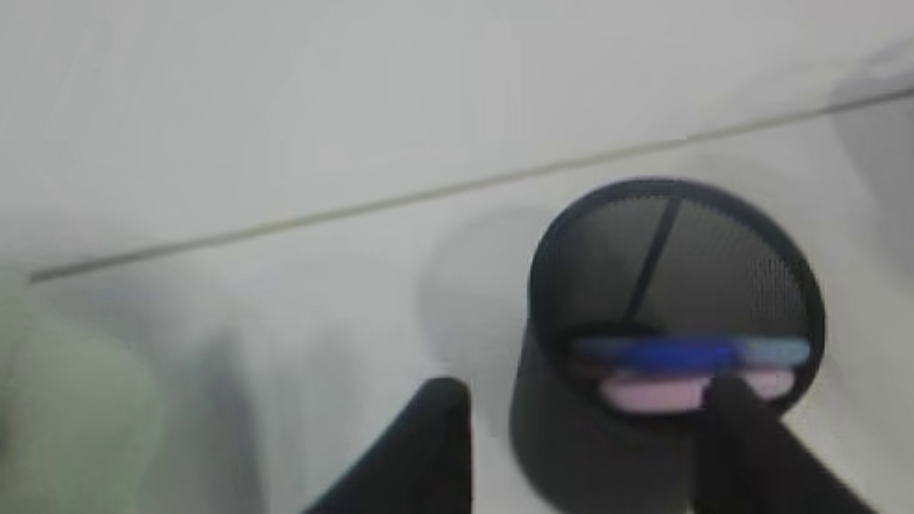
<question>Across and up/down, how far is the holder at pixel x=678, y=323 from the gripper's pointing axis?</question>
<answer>right: 34 millimeters; down: 79 millimeters</answer>
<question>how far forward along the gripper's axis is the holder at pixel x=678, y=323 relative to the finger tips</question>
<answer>175 millimeters</answer>
